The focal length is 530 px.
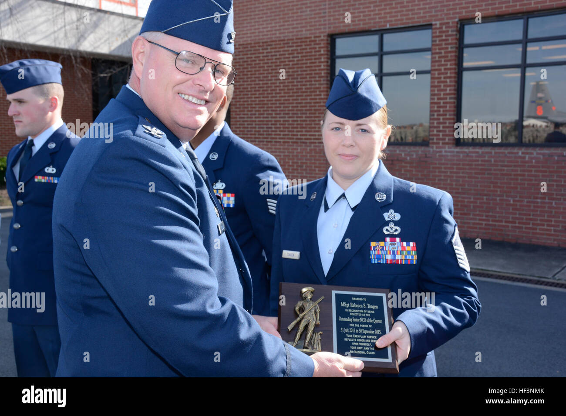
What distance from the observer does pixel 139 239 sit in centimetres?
145

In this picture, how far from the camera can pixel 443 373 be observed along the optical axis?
5.04 meters

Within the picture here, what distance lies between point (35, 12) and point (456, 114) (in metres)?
13.5

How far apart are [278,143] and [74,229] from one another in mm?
12159

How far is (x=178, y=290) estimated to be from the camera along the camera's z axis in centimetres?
148

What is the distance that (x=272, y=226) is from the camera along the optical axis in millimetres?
3572

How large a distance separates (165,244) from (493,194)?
10.1 meters

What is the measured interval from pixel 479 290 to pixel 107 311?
276 inches

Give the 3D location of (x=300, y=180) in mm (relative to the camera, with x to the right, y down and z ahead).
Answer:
(424, -671, 13031)

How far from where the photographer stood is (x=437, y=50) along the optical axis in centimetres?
1105

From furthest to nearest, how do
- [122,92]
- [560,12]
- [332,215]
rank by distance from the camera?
[560,12] > [332,215] > [122,92]

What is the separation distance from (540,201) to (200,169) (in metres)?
9.61

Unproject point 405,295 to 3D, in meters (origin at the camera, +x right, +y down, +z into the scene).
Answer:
(0.58, 0.42, 2.50)

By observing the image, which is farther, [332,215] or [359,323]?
[332,215]

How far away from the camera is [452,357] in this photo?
5.42 meters

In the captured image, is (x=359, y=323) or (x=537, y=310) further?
(x=537, y=310)

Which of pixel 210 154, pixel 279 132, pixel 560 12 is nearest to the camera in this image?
pixel 210 154

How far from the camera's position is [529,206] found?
10188mm

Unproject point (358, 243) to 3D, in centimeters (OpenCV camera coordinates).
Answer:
(37, 17, 257)

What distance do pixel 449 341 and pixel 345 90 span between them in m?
3.96

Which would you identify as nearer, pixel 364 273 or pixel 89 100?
pixel 364 273

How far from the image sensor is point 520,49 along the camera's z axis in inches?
409

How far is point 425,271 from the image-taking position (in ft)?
8.19
